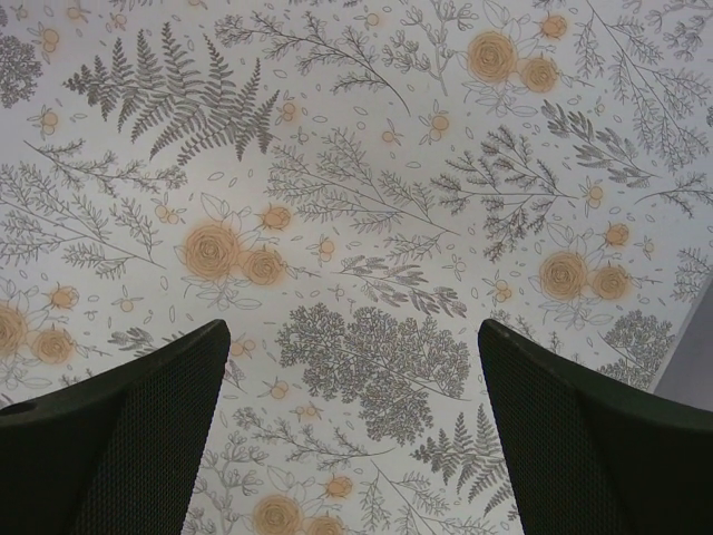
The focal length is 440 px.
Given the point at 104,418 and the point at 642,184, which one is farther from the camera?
the point at 642,184

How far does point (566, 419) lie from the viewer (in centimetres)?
8.6

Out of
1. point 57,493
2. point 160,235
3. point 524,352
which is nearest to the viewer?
point 57,493

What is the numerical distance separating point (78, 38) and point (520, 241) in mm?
371

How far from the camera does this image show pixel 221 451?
0.345 metres

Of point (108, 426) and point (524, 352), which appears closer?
point (108, 426)

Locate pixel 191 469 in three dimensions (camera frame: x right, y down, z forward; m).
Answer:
(-0.044, 0.052, 0.116)

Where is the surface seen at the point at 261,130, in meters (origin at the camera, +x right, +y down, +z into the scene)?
(-0.073, -0.108, 0.333)

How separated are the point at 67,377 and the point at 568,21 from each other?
1.579 feet

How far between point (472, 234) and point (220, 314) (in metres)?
0.208

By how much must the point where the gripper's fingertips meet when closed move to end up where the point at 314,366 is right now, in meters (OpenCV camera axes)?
(-0.032, 0.055, 0.197)

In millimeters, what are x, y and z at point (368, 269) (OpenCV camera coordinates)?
(9, -3, 344)

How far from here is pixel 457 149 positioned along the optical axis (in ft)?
1.126

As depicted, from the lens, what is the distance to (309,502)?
0.352 meters

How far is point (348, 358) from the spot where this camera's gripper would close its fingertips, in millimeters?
204

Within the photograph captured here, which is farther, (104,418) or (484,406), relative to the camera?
(484,406)

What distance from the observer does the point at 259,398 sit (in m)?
0.345

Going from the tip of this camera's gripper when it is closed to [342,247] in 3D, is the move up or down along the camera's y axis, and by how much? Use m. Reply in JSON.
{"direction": "up", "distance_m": 0.038}

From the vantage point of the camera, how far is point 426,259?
0.346m

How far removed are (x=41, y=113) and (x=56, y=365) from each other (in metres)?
0.191

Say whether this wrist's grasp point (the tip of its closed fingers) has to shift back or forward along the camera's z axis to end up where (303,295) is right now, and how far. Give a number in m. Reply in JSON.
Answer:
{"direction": "forward", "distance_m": 0.193}

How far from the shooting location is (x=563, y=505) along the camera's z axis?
89 millimetres

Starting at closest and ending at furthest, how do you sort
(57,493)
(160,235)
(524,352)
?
(57,493)
(524,352)
(160,235)

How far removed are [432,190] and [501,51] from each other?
12.2 cm

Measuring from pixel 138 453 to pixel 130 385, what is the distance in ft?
0.045

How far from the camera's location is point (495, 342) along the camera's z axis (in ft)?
0.432

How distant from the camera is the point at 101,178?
0.328 meters
